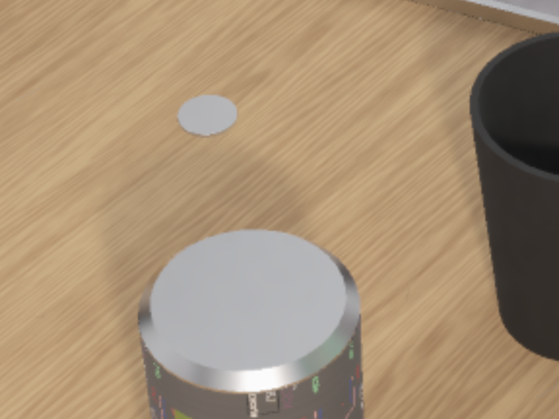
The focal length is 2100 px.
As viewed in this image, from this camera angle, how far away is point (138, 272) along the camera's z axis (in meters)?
0.806

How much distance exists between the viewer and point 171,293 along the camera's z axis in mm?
626

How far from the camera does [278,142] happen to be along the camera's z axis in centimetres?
85.5

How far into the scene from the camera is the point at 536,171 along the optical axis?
68.9 cm

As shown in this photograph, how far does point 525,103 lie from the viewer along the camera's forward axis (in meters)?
0.750
